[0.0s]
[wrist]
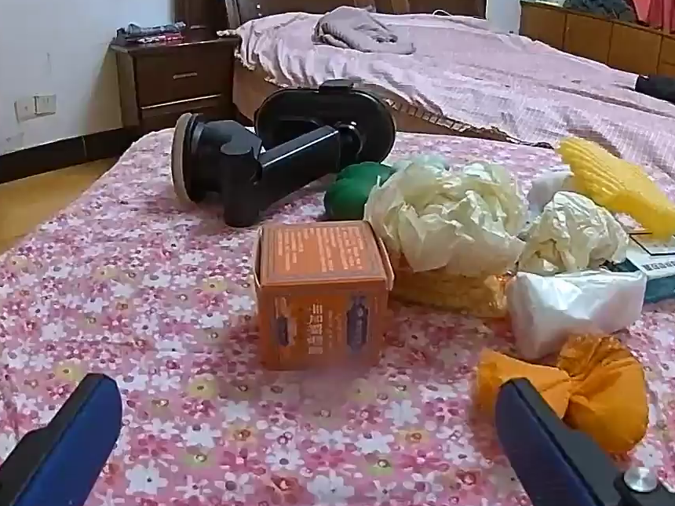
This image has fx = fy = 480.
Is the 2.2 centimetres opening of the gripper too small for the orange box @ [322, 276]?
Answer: yep
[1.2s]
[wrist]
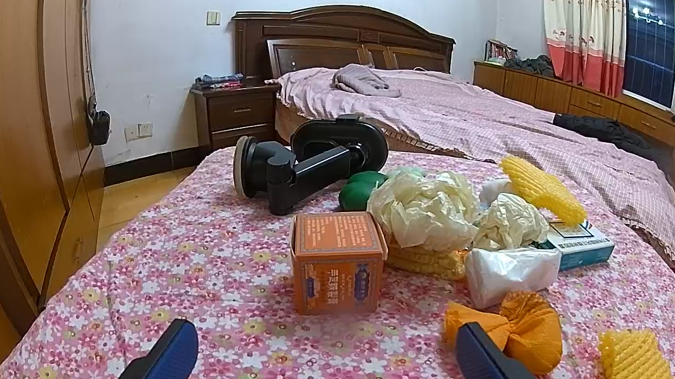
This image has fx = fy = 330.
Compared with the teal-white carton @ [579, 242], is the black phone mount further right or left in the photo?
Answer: left
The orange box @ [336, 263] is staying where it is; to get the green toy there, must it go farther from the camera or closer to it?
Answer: closer
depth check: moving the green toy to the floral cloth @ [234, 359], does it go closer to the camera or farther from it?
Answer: closer
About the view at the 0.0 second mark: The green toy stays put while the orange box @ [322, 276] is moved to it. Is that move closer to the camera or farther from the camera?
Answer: farther
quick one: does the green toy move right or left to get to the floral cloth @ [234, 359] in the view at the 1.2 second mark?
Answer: left
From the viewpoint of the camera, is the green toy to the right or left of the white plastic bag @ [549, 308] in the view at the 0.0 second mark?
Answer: left
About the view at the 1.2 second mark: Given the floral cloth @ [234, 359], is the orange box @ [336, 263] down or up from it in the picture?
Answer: up
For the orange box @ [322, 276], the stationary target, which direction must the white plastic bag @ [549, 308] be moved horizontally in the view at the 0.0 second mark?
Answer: left
